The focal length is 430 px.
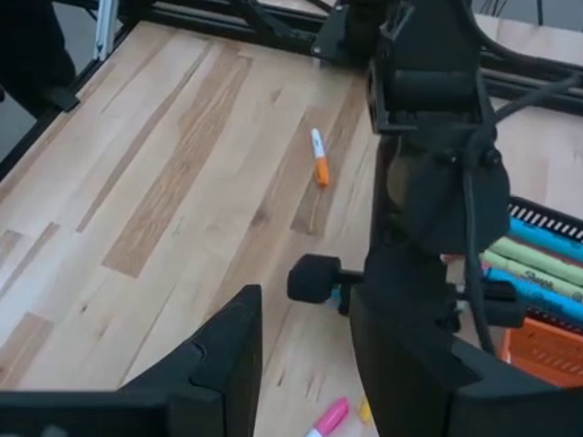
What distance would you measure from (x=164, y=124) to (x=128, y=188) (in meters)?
0.109

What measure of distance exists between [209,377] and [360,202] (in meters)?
0.446

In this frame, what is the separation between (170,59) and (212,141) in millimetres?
178

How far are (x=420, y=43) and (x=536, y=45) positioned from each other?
0.451 m

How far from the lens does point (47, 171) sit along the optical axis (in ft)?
1.690

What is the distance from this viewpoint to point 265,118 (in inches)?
22.19

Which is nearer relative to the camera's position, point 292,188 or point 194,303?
point 194,303

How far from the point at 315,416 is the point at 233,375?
0.349m

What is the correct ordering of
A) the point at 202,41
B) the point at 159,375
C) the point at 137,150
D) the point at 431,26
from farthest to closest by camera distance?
the point at 202,41, the point at 137,150, the point at 431,26, the point at 159,375

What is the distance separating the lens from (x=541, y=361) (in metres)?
0.397

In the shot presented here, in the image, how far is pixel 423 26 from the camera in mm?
291

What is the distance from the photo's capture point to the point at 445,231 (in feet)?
0.855

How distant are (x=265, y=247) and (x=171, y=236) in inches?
4.18

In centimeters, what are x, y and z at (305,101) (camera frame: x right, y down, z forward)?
(1.8, -15.7, 58.0)

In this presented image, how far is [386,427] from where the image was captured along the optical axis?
8.3cm

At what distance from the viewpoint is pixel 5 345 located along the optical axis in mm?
401

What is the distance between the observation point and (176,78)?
0.604 meters

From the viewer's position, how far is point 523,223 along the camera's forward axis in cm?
44.1

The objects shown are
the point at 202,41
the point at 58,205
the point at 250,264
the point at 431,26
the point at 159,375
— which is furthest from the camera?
the point at 202,41

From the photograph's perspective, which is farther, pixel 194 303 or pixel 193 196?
pixel 193 196

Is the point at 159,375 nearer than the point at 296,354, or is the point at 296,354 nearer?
the point at 159,375

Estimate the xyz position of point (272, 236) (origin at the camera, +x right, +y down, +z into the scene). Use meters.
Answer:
(-0.022, 0.020, 0.470)

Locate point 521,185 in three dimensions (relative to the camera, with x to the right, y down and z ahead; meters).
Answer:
(0.266, -0.038, 0.511)
